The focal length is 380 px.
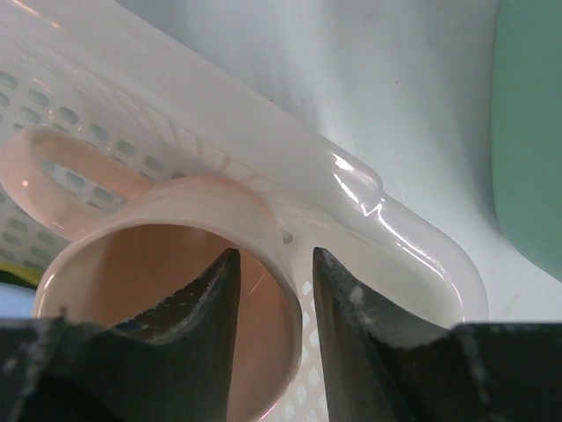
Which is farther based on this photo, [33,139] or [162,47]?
[33,139]

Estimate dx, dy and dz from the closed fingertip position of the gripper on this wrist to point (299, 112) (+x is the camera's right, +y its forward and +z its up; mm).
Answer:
(11, 47, 69)

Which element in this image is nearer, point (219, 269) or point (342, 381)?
point (342, 381)

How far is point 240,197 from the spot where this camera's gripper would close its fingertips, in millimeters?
39

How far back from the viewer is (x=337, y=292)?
3.82 inches

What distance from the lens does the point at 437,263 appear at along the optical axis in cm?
11.1

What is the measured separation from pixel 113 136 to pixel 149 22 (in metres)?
0.059

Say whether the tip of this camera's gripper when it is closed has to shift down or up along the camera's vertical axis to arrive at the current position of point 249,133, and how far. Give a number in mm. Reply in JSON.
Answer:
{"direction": "up", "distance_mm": 38}

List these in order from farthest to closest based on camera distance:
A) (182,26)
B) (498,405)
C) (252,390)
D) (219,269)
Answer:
(182,26), (252,390), (219,269), (498,405)

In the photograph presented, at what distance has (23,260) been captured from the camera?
0.208 meters

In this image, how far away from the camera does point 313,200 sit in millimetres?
108

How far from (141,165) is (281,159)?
0.122 metres

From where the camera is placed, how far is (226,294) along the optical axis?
0.354 ft

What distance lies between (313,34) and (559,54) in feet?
0.347

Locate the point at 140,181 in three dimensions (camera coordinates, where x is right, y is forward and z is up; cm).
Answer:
(-7.2, 19.2, 1.5)

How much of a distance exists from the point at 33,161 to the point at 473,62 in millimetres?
207

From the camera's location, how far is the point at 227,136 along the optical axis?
0.100 m

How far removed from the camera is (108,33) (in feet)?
0.296

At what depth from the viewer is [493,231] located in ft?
0.738

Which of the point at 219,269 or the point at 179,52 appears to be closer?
the point at 179,52

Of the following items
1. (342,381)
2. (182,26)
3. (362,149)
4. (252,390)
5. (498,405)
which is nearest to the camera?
(498,405)

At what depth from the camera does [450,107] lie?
204mm

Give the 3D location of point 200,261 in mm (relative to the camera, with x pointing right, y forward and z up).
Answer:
(-44, 206, -28)

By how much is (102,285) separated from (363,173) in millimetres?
114

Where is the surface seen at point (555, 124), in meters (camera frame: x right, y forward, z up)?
(0.113, 0.155, 0.036)

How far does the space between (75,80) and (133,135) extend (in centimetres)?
3.7

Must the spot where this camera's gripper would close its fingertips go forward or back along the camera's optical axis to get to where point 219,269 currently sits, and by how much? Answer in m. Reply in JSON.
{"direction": "back", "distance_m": 0.035}
